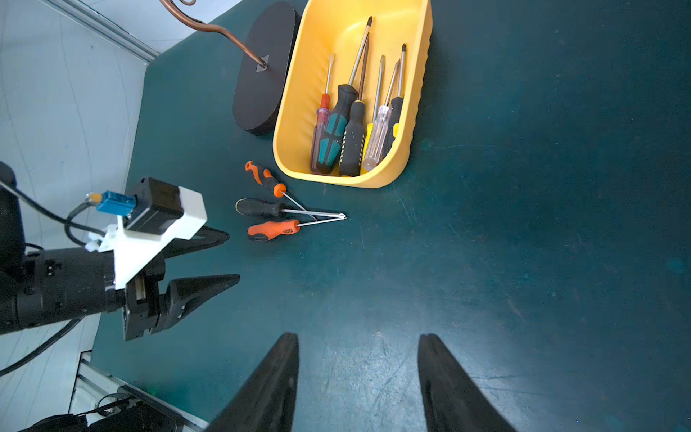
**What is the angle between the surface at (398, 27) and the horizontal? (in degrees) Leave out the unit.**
2

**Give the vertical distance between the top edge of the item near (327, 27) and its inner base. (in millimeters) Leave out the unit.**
62

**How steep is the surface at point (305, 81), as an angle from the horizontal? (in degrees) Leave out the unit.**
76

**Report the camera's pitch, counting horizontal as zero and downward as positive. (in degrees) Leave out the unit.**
61

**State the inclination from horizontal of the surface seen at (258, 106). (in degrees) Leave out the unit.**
2

